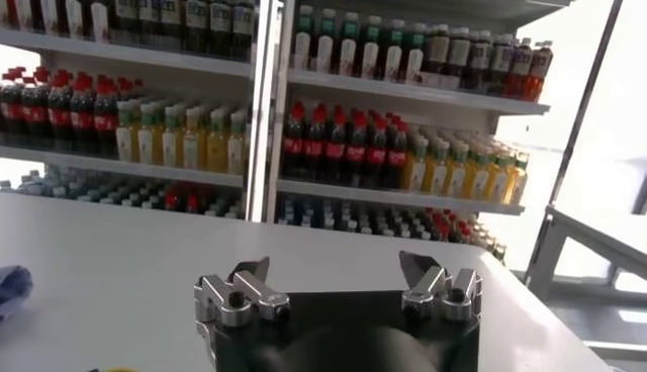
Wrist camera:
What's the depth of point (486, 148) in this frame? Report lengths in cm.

Roughly 115.2 cm from the viewpoint.

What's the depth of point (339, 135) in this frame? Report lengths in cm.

Roughly 111.5 cm from the viewpoint.

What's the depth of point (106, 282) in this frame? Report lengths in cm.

Roughly 38.9 cm from the viewpoint.

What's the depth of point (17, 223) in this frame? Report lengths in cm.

Roughly 48.4 cm from the viewpoint.

